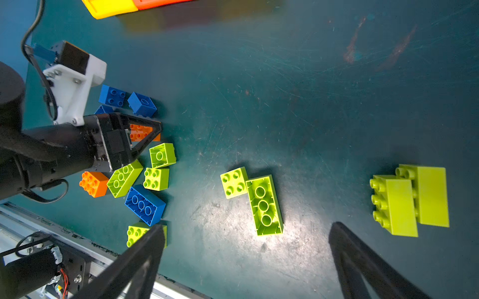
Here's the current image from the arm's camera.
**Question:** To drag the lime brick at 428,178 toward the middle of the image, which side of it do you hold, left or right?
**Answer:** left

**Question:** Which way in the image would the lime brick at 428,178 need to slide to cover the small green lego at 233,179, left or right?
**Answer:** left

